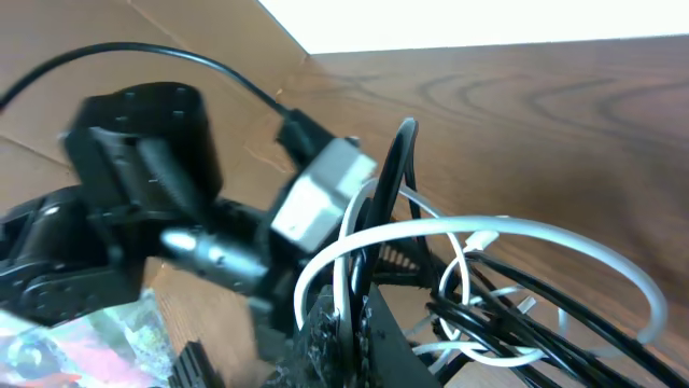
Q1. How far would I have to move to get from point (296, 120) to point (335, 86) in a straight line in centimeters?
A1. 70.1

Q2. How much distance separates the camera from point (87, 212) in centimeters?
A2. 22.0

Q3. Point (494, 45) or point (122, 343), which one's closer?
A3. point (494, 45)

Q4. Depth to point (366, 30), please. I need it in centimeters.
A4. 75.7

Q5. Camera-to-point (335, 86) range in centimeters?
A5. 84.3

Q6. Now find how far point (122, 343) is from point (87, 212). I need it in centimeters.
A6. 95.5

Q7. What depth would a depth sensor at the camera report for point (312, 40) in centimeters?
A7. 95.0

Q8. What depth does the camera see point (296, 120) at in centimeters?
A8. 17.7

